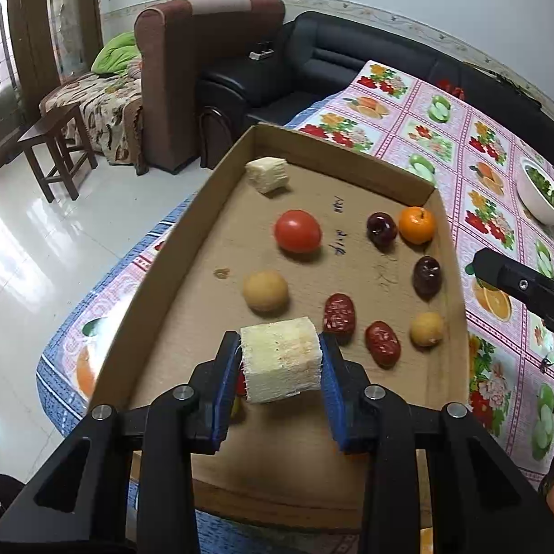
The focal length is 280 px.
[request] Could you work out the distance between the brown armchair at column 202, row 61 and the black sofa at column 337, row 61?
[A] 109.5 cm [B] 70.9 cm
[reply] [B] 70.9 cm
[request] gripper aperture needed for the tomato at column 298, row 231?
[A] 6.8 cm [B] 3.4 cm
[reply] [B] 3.4 cm
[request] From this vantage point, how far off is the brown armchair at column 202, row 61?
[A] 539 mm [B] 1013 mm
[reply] [B] 1013 mm
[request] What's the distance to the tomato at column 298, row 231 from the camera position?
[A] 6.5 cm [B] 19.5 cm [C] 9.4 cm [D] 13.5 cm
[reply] [B] 19.5 cm
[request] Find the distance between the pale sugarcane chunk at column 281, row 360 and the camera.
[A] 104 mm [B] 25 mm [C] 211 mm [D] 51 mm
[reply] [A] 104 mm
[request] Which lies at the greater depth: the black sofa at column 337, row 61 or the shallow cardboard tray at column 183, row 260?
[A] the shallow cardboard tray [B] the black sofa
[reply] [B] the black sofa
